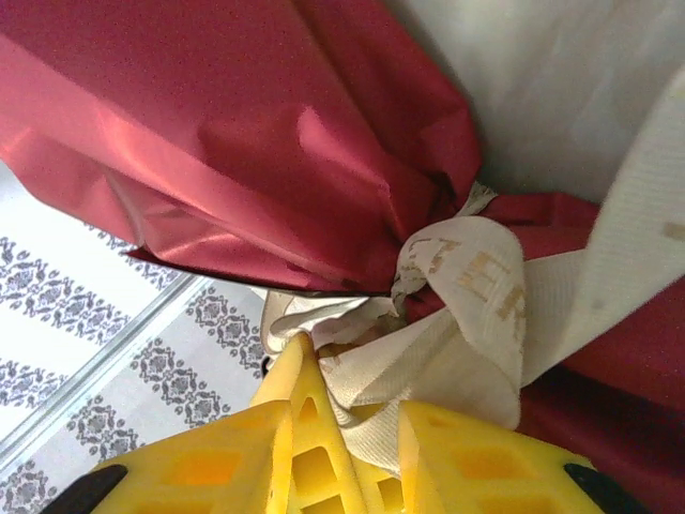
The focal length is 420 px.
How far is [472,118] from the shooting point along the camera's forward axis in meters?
0.125

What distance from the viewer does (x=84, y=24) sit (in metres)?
0.072

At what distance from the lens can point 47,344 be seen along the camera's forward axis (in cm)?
62.8

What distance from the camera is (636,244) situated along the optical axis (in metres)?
0.070

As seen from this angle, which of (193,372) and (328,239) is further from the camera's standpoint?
(193,372)

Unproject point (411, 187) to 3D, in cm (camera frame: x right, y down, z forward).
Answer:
(1.7, -1.9, 10.6)

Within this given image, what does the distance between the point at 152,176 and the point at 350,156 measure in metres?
0.042

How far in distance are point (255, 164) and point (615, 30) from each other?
3.07 inches

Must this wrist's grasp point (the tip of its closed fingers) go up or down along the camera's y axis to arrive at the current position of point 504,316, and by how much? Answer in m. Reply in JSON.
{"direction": "up", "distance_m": 0.025}

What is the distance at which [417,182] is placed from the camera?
0.108 meters

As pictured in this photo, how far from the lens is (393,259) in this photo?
0.112m

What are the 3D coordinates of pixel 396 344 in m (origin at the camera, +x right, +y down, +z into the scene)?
(0.012, 0.018, 0.091)

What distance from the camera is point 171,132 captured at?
0.259 ft

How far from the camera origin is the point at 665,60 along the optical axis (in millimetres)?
82

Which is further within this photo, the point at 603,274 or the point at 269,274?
the point at 269,274

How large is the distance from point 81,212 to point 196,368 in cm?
67.3

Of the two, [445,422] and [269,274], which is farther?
[269,274]

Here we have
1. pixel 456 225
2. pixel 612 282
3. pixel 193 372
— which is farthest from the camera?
pixel 193 372

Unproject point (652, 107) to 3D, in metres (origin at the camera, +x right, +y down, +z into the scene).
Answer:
(0.067, -0.033, 0.089)

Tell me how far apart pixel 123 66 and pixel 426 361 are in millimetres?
81

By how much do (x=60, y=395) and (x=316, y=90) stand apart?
33.03 inches

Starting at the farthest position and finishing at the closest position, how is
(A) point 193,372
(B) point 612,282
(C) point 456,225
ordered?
(A) point 193,372 > (C) point 456,225 > (B) point 612,282

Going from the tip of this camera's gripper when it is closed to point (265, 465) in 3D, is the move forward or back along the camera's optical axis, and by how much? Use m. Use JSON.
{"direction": "back", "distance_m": 0.028}

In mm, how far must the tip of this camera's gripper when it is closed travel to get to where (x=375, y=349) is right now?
17

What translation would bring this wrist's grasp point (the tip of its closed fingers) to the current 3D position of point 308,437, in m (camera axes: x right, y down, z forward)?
(-0.009, 0.006, 0.005)

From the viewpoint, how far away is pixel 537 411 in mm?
94

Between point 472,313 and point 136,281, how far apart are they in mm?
725
